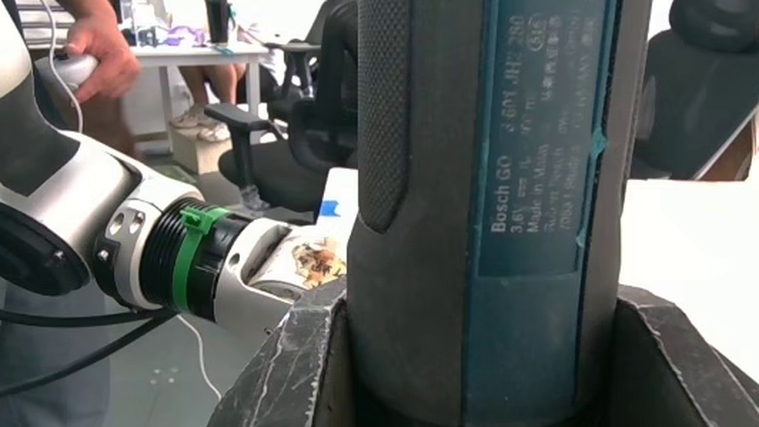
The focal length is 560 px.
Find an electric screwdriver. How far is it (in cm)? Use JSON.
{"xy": [504, 12], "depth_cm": 5.7}
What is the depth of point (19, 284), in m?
0.252
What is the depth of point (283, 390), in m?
0.062
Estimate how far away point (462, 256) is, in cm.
6.3
